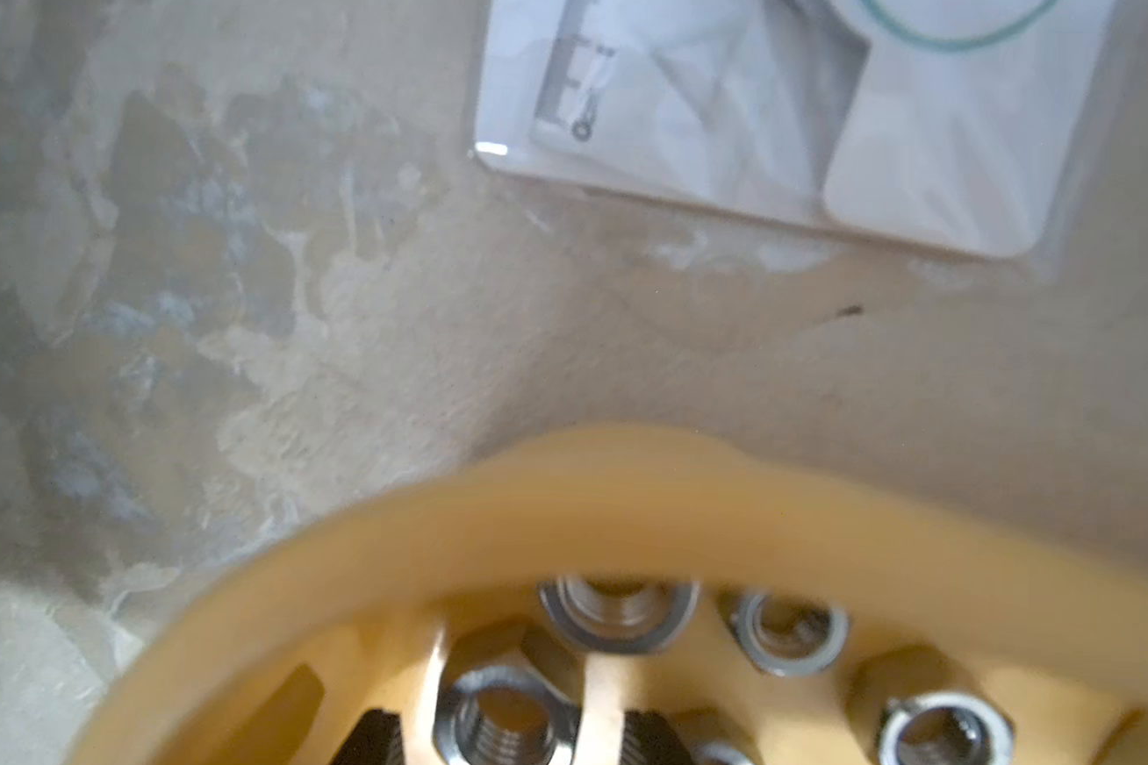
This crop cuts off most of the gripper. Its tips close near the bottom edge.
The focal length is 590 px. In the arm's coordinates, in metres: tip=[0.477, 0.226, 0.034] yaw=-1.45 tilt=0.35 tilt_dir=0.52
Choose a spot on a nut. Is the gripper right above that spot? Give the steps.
Nut: pixel (513, 684)
Where the gripper would land: (515, 749)
Error right in the image ~ -0.001 m
Error up in the image ~ 0.012 m
Image right, in the arm's axes = (cos(yaw), sin(yaw)) = (cos(-1.45), sin(-1.45)) = (0.121, -0.993)
Image up, in the arm's axes = (-sin(yaw), cos(yaw)) = (0.993, 0.121)
Move = error right * image right + error up * image up = -0.001 * (0.121, -0.993) + 0.012 * (0.993, 0.121) = (0.012, 0.002) m
New position = tip + move = (0.477, 0.226) + (0.012, 0.002) = (0.489, 0.228) m
Length of the move = sqrt(0.012**2 + 0.002**2) = 0.012 m
Lined up (within 0.02 m)? 0.012 < 0.02, so yes
